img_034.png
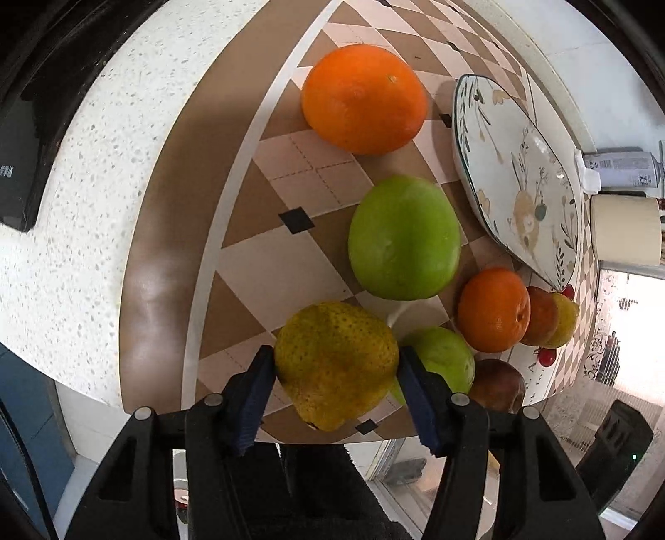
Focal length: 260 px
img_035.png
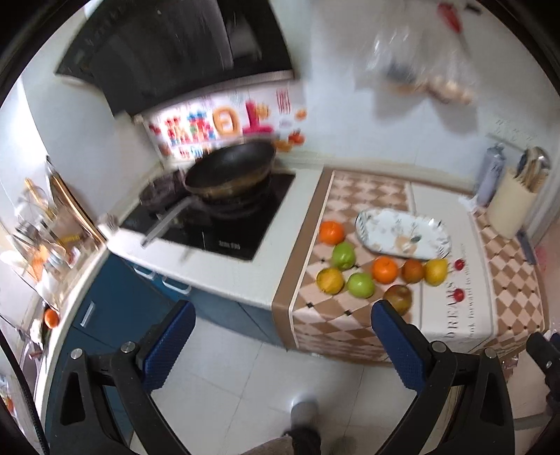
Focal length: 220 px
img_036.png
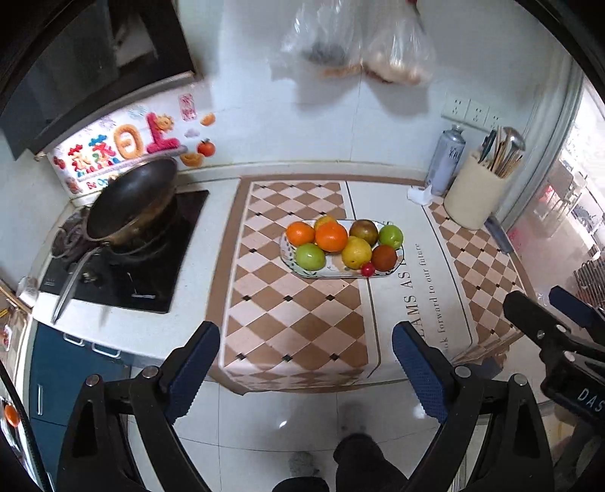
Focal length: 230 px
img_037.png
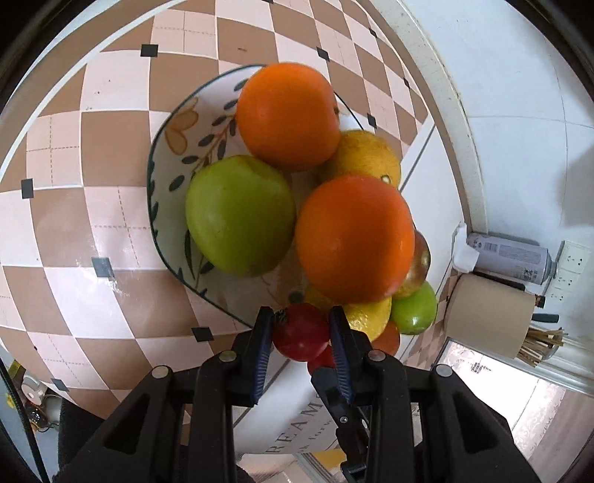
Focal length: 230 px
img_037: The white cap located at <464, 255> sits 14.2 inches from the camera.
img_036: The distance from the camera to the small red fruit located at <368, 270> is 17.1 inches.
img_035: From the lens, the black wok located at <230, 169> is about 28.4 inches away.
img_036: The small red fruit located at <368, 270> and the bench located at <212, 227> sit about 15.7 inches from each other.
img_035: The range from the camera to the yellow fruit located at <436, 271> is 15.0 inches.
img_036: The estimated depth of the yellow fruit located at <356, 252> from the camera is 17.4 inches.
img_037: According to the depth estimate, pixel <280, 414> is 8.0 inches from the camera.
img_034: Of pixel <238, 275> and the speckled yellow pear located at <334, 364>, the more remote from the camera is pixel <238, 275>.
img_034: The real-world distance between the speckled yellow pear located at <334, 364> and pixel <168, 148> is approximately 5.2 inches.
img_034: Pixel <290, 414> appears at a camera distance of 5.5 inches.
